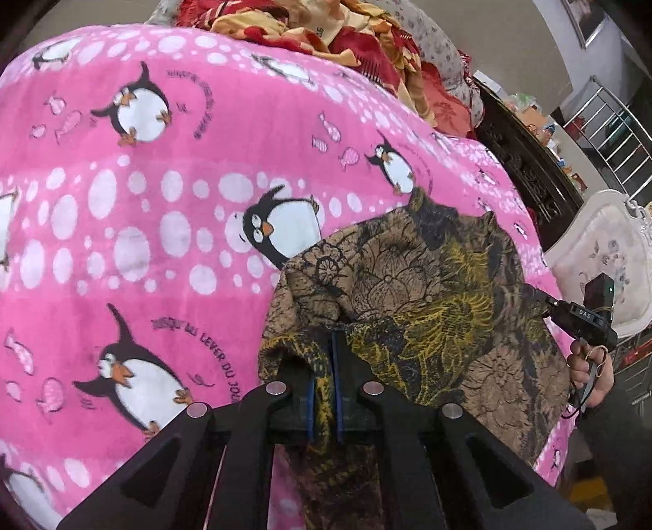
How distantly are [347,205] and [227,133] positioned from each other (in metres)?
0.09

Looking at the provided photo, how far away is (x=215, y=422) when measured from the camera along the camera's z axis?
0.196 ft

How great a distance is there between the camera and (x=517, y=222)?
396mm

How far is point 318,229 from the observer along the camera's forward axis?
14.8 centimetres

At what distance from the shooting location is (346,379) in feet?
0.27

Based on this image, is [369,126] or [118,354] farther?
[369,126]

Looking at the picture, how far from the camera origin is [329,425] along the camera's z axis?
0.240 feet

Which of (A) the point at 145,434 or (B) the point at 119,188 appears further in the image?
(B) the point at 119,188

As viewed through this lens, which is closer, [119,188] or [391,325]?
[119,188]

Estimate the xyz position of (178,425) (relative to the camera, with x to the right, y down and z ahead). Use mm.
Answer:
(-42, 45, 52)

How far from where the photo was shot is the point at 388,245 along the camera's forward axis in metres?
0.16

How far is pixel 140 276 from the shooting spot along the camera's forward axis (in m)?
0.09

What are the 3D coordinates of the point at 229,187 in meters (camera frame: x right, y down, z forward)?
(-0.049, -0.040, 0.120)

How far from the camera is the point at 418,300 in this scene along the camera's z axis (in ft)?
0.52

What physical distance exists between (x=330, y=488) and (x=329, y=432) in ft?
0.11

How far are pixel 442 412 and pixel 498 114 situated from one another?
1481 mm

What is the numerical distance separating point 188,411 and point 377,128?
22.9 cm

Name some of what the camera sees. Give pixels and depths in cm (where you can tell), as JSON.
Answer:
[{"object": "metal rail", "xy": [614, 128]}, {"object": "pink penguin blanket", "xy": [138, 226], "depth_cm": 9.1}, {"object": "white padded board", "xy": [605, 260]}]
